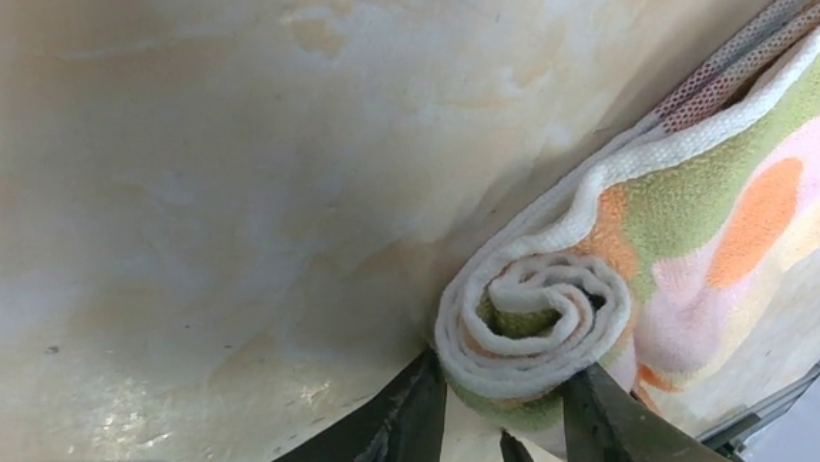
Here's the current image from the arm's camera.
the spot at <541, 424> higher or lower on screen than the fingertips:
Lower
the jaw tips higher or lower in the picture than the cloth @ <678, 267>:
Lower
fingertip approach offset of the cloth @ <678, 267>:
1.2 in
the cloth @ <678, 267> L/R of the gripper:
Right
